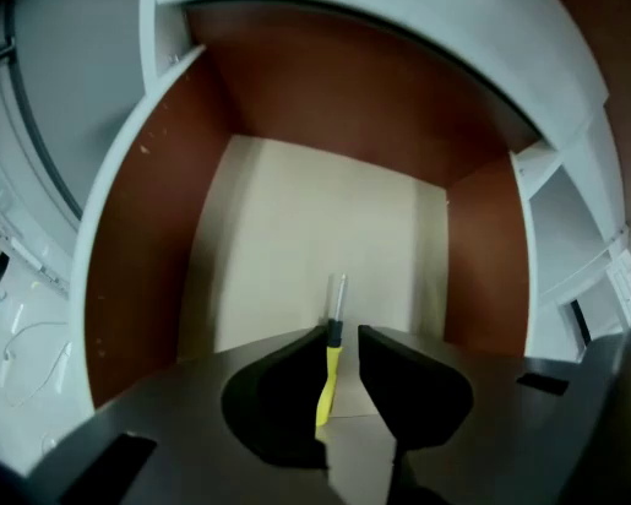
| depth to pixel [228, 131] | 160 millimetres |
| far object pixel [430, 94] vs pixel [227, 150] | pixel [227, 150] |
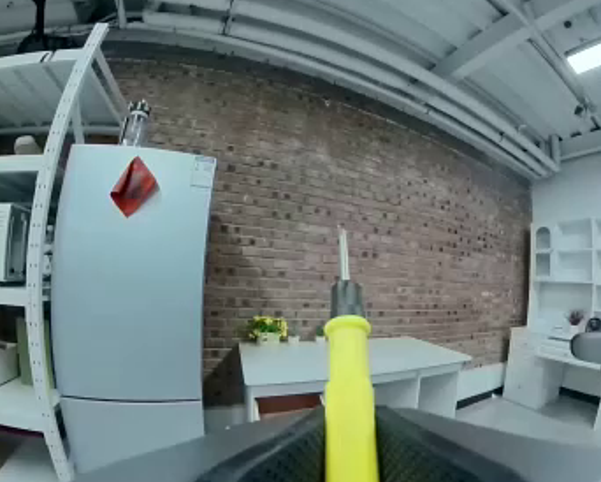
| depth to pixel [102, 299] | 750 millimetres |
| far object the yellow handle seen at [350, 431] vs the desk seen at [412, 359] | the desk |
